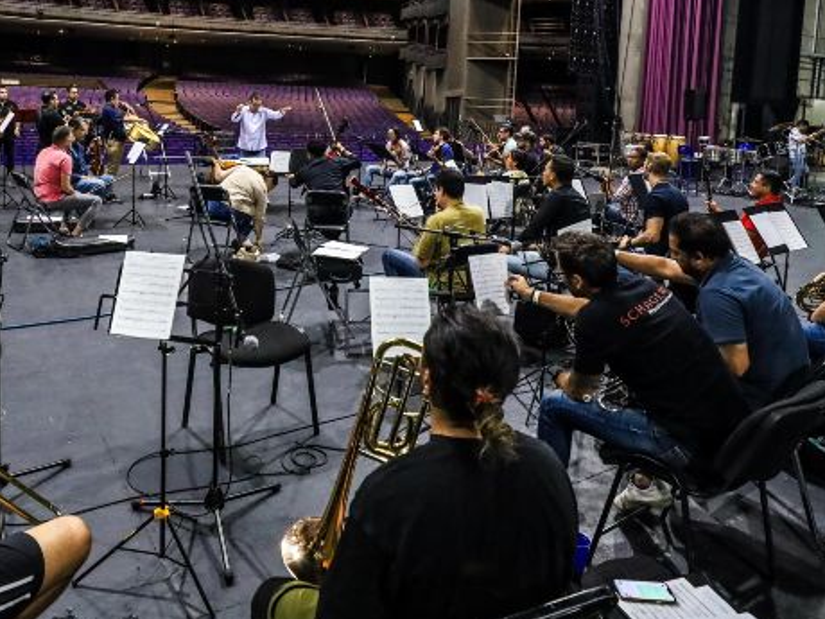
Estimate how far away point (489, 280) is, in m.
3.582
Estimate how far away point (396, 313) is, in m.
3.078
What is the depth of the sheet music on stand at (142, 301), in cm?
286.5
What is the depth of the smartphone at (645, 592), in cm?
189.4
